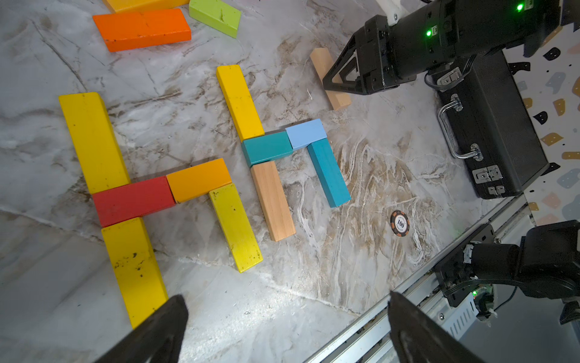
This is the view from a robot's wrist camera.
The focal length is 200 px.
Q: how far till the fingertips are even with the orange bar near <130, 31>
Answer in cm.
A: Roughly 20.6 cm ahead of the tips.
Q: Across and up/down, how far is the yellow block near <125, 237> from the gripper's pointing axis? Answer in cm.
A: It's 14.6 cm to the left and 3.2 cm down in the gripper's frame.
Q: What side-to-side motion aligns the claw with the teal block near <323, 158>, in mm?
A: Close to 52 mm to the right.
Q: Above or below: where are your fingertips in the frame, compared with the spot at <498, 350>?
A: The fingertips appear above the spot at <498, 350> in the frame.
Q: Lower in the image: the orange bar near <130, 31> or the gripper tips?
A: In the image, the gripper tips appear lower than the orange bar near <130, 31>.
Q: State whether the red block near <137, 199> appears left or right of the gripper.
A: Left!
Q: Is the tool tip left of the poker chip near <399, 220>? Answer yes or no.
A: Yes.
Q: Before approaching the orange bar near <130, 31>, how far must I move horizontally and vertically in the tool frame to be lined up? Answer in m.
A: To center the orange bar near <130, 31> on the tool axis, the gripper moves 0.168 m to the left and 0.131 m up.
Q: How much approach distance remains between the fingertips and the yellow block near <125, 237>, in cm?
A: Something like 8.5 cm.
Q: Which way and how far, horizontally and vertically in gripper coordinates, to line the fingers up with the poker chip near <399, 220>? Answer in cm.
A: In the gripper's own frame, pointing the fingers straight at the poker chip near <399, 220> calls for a shift of 18.8 cm to the right and 10.7 cm down.
